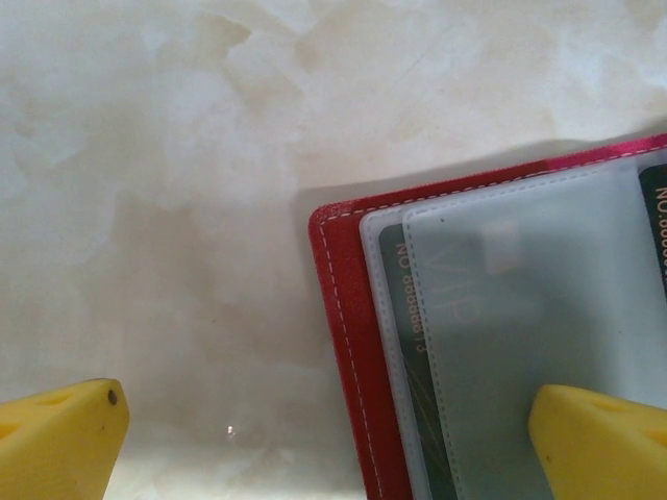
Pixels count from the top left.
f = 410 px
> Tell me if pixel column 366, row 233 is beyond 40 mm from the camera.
yes
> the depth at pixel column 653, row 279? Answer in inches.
Close to 3.5 in.
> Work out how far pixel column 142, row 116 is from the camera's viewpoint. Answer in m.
Maybe 0.103 m.
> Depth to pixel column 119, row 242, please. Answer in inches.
4.1 in from the camera.
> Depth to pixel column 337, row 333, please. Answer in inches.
Roughly 3.8 in from the viewpoint.
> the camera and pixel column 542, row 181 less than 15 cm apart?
yes
